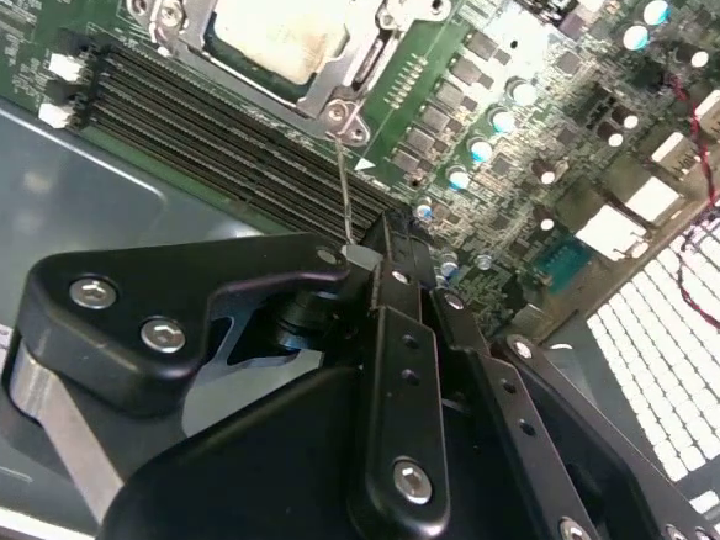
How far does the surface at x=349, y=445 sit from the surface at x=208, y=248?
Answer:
Roughly 4 centimeters
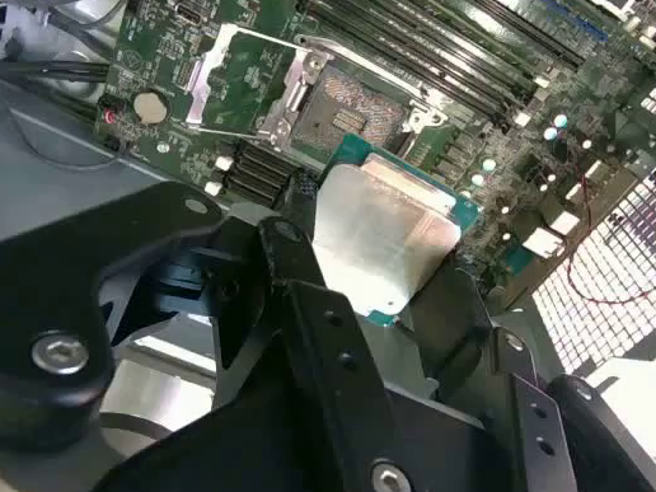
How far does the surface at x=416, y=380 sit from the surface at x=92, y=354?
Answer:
Roughly 27 centimeters
